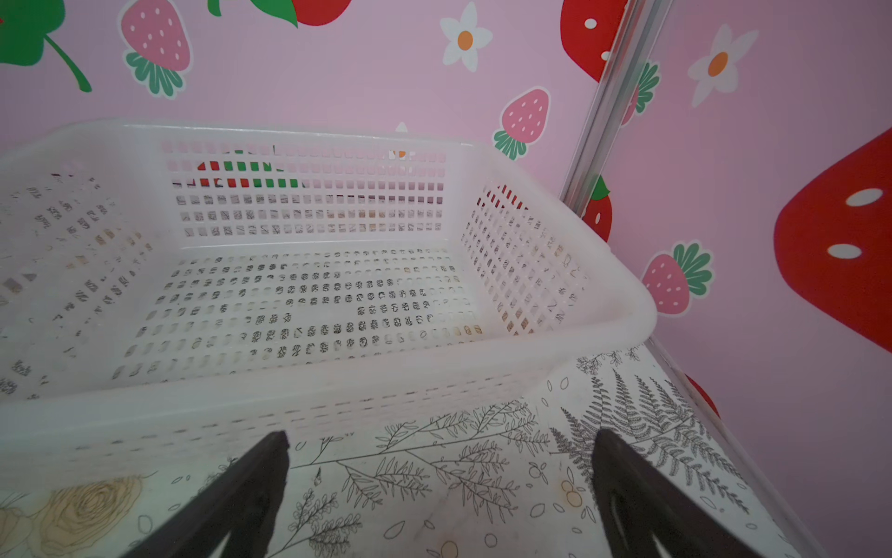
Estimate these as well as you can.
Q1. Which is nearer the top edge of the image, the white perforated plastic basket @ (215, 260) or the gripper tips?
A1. the white perforated plastic basket @ (215, 260)

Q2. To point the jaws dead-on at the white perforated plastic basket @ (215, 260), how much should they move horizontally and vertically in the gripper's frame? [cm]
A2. 20.7 cm left / 3.5 cm down

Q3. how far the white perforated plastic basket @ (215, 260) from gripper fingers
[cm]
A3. 29.3 cm

